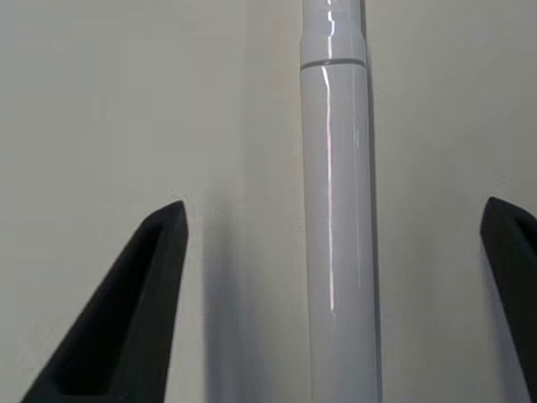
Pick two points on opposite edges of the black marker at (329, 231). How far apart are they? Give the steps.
Real size ≈ 1.8 cm
Opposite edges: (304, 233), (374, 230)
Size in the image = √((374 − 304)² + (233 − 230)²) = 70 px
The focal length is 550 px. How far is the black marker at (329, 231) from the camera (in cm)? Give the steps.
Depth = focal length × real size ÷ size in the image = 550 × 1.8 ÷ 70 = 14.1 cm
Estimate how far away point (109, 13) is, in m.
0.160
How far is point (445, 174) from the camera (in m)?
0.141
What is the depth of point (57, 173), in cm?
16.3
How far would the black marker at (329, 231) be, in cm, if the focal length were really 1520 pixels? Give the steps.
Depth = focal length × real size ÷ size in the image = 1520 × 1.8 ÷ 70 = 39.1 cm
